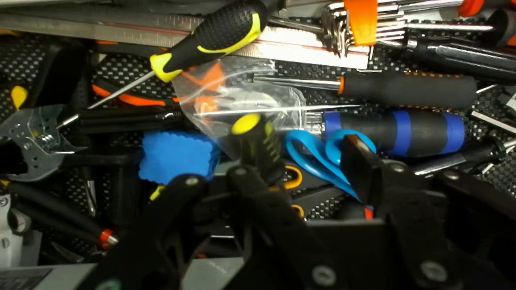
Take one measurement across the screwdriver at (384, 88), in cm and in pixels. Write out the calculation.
True size: about 17.9 cm
Edges: (270, 82), (474, 93)
Apparent size = sqrt((474 - 270)^2 + (93 - 82)^2) = 204 px
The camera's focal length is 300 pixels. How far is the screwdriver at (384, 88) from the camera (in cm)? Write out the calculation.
Distance from the camera = focal length * true size / apparent size = 300 * 17.9 / 204 = 26.3 cm
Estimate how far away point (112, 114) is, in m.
0.28
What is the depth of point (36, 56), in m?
0.30
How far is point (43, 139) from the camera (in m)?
0.28
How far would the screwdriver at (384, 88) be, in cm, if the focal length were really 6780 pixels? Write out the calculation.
Distance from the camera = focal length * true size / apparent size = 6780 * 17.9 / 204 = 594.9 cm
